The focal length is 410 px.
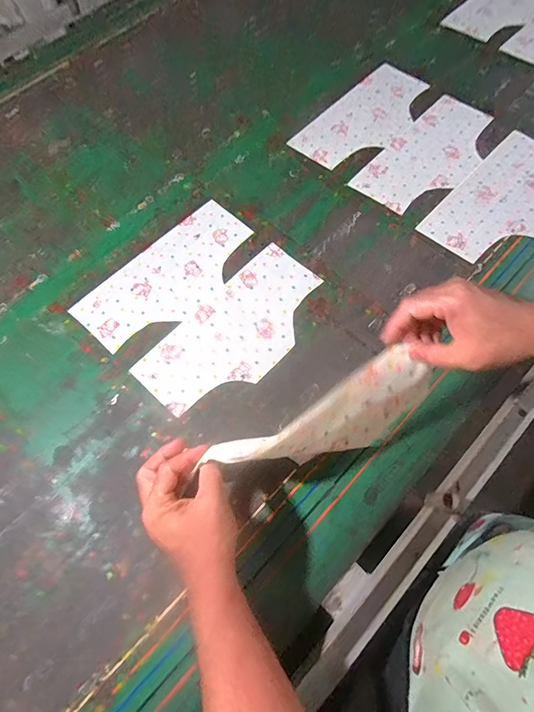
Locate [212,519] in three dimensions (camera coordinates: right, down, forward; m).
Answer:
(-0.053, 0.159, 0.396)

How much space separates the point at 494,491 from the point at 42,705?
0.854 metres

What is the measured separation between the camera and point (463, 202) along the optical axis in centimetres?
70.6

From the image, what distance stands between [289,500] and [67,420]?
1.095 feet

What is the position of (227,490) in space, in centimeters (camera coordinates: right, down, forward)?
(-5.1, 17.1, 51.9)

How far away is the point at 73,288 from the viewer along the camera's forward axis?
67.7 cm

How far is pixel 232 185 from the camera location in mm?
754

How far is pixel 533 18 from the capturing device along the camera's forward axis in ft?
3.017

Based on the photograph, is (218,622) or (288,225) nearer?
(218,622)

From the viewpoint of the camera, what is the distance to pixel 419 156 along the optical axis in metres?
0.758

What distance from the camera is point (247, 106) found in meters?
0.842

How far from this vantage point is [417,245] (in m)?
0.677

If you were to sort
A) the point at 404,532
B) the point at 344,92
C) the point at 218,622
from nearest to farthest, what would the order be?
1. the point at 218,622
2. the point at 404,532
3. the point at 344,92

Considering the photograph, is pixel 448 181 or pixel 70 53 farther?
pixel 70 53

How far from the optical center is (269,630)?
0.459 meters

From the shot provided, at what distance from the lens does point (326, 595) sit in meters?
0.487

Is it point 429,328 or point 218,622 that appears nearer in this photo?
point 218,622

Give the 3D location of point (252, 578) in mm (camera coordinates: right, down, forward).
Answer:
(-18, 263, 483)

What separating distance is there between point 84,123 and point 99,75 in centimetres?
15.1

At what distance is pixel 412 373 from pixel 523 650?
251 mm

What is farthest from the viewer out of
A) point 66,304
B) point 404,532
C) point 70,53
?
point 70,53

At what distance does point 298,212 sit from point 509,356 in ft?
1.491

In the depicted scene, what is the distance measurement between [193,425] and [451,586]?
357mm
